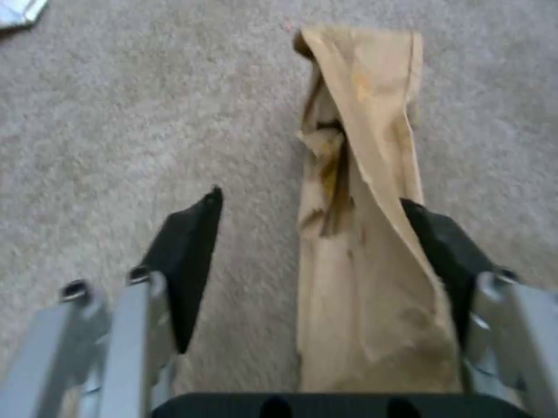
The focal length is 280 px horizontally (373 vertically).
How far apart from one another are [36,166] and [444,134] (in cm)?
28.2

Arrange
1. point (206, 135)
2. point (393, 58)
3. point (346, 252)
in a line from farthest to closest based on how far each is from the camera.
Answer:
point (206, 135) > point (393, 58) > point (346, 252)

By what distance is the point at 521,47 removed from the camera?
10.92 inches

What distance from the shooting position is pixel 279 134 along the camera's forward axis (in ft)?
0.663

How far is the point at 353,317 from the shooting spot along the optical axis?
0.112 m

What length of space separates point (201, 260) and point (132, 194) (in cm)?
9.4

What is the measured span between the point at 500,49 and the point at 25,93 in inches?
15.99

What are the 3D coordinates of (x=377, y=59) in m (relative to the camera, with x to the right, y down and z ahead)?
(0.054, -0.063, 0.157)

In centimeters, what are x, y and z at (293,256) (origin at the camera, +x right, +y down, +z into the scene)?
(0.8, 2.0, 16.3)

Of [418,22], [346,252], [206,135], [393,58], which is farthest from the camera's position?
[418,22]

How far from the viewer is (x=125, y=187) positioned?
0.567 ft

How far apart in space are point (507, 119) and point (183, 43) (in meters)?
0.273

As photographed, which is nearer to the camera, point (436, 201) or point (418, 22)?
point (436, 201)

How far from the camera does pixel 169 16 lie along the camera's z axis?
0.830 ft

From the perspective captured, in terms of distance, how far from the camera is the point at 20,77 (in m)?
0.206

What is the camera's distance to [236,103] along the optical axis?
21.2cm

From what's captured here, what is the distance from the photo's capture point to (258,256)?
6.35 inches

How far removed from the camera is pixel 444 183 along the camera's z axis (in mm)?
195

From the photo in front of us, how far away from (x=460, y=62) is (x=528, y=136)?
7.6 centimetres

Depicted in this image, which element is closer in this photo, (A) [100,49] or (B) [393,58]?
(B) [393,58]

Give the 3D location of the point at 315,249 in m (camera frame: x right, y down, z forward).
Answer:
(0.017, 0.014, 0.130)

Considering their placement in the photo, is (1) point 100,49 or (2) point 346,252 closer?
(2) point 346,252

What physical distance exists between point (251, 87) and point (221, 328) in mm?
142
